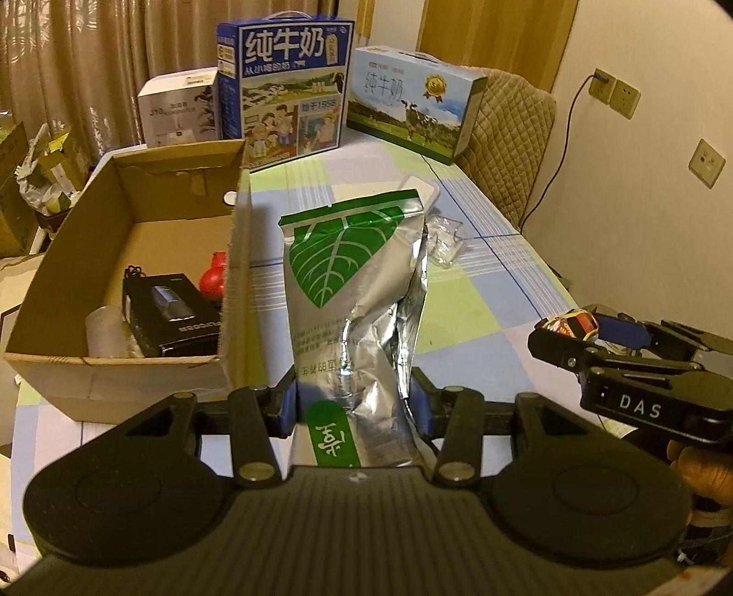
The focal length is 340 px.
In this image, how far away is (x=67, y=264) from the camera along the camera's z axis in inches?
10.84

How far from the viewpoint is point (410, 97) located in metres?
0.627

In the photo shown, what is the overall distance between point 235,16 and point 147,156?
3.983ft

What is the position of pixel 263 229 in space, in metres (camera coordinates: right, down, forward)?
(-0.139, -0.088, 0.485)

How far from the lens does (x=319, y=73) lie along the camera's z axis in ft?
1.693

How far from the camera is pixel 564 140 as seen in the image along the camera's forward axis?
0.849 m

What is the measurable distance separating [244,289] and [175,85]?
14.92 inches

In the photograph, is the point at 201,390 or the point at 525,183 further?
the point at 525,183

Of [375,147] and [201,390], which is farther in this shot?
[375,147]

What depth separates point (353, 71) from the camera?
647mm

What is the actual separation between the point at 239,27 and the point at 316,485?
550 millimetres

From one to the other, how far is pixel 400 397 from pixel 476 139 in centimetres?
89.2

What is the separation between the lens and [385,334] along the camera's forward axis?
0.431 ft

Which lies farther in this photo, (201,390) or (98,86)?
(98,86)

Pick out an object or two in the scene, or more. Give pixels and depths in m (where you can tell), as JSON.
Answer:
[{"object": "cream wall", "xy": [642, 193], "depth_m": 0.642}, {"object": "pouch", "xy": [355, 294], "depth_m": 0.134}, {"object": "box", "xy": [238, 275]}]

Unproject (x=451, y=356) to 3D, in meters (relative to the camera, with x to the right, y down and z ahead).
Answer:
(0.109, 0.077, 0.377)

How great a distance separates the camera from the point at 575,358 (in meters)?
0.153

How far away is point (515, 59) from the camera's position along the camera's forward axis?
2.382 ft
